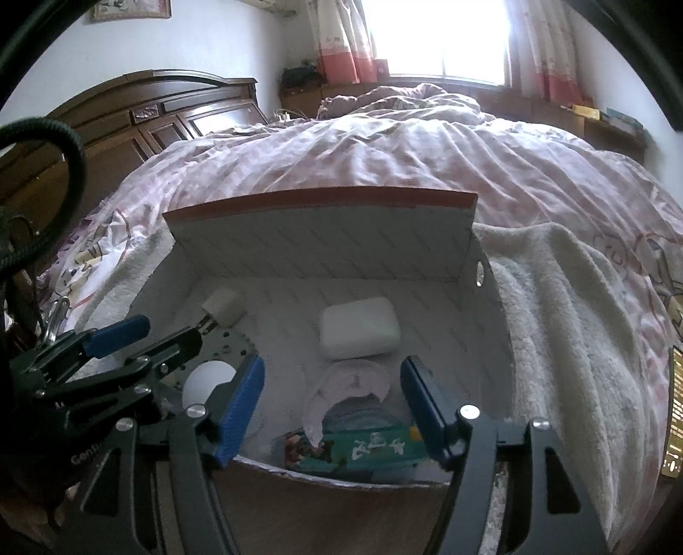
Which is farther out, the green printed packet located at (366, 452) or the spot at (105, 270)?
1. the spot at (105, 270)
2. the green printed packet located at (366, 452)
1

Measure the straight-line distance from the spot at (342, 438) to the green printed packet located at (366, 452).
0.6 in

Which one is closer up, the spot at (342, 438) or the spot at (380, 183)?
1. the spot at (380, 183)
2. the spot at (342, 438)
2

